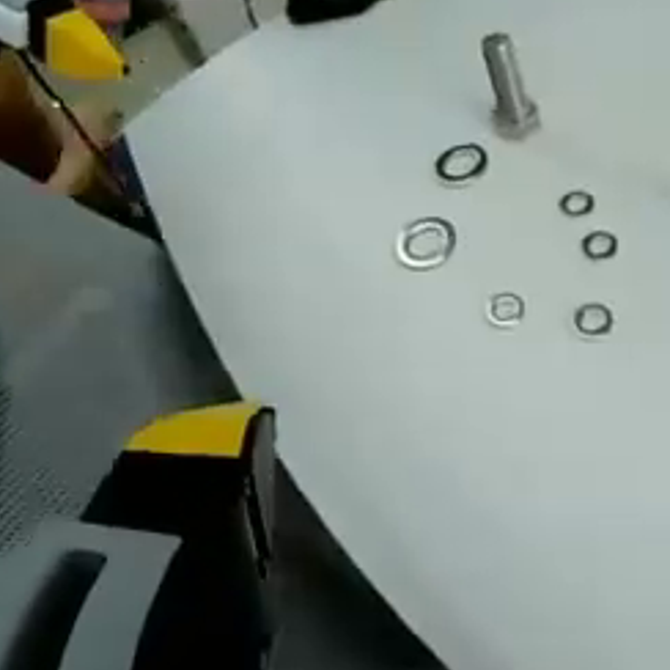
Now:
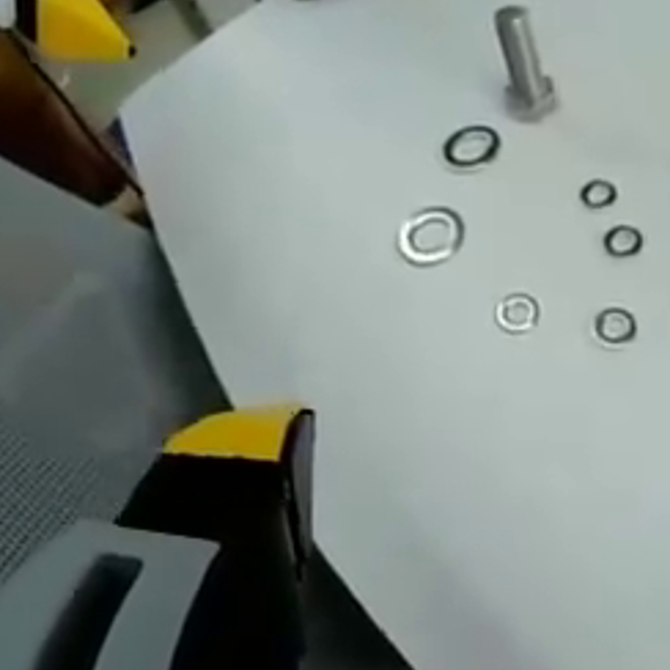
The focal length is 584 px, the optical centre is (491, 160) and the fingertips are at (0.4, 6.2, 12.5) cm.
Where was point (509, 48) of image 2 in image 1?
[495, 72]
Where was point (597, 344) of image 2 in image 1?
[577, 337]
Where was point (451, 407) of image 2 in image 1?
[444, 399]
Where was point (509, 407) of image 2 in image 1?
[497, 397]
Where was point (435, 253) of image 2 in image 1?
[428, 259]
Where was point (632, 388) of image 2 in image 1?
[611, 379]
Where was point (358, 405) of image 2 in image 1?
[357, 400]
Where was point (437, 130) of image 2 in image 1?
[429, 148]
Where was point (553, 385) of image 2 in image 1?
[536, 378]
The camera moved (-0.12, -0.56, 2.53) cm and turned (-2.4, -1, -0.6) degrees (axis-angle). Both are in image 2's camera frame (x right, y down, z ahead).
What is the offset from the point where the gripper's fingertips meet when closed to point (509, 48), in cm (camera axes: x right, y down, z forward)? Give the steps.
In image 1: (495, 72)
Lens distortion: small
With the camera's turn undone = (495, 72) rotated by (2.4, 1, 0.6) degrees = (506, 47)
Parallax in x = 506 − 509 = -3 px, too small to triangulate
Depth by eye ≈ 31.6 cm
Right of the camera = (x − centre x) × depth ÷ focal length = (509 − 491) × 31.6 ÷ 584 = 1.0 cm
Down from the camera = (y − centre y) × depth ÷ focal length = (48 − 160) × 31.6 ÷ 584 = -6.1 cm
From the fingertips = (right, down, depth) − fingertips = (1.0, -6.1, 31.6) − (0.4, 6.2, 12.5) = (0.6, -12.3, 19.1) cm
If I closed now, would that point be between the fingertips? no
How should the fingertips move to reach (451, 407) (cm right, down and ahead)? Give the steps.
In image 1: (444, 399)
Lens distortion: large, but it has little effect on this depth
With the camera's turn undone = (444, 399) rotated by (2.4, 1, 0.6) degrees = (453, 370)
Parallax in y = 370 − 407 = -37 px
Pixels from centre = 370 − 160 = 210 px
Depth = (focal length × move down − pixels from centre × move ahead) ÷ parallax = (584 × (-0.56) − 210 × 2.53) ÷ (-37) = (-327.04 − 531.3) ÷ (-37) = -858.34 ÷ (-37) = 23.2 cm
Right of the camera ≈ -1.7 cm
Down from the camera ≈ 10.5 cm
From the fingertips = (right, down, depth) − fingertips = (-1.7, 10.5, 23.2) − (0.4, 6.2, 12.5) = (-2.1, 4.3, 10.7) cm
If I closed now, would that point be between the fingertips? no
